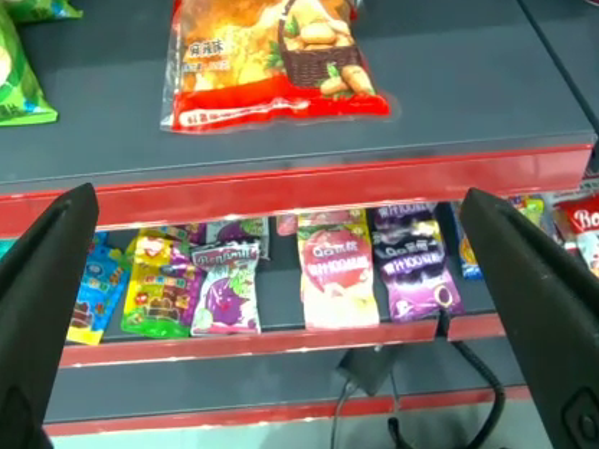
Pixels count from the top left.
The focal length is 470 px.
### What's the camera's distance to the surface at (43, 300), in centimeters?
Around 8.8 centimeters.

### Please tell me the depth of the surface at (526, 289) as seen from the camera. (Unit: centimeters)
The surface at (526, 289) sits about 10.2 centimeters away.

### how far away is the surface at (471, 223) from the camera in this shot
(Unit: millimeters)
125 millimeters from the camera.

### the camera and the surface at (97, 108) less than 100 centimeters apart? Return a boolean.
True

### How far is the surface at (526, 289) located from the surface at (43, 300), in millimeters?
Just about 97 millimeters.

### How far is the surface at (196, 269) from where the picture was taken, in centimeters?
The depth is 74.4 centimeters.

